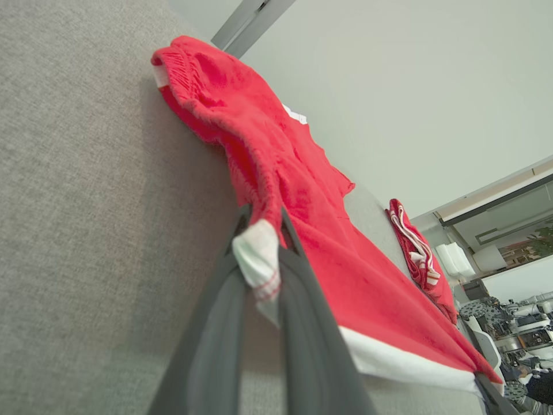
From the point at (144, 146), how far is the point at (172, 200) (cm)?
about 3.9 cm
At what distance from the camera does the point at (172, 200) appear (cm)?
about 16.7 cm
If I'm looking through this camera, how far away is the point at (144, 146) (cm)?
about 16.8 cm
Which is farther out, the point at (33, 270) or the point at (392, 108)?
the point at (392, 108)
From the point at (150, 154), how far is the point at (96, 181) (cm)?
about 4.1 cm
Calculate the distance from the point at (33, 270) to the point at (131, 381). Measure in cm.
about 6.3 cm
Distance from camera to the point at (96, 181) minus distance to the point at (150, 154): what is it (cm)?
about -3.3 cm
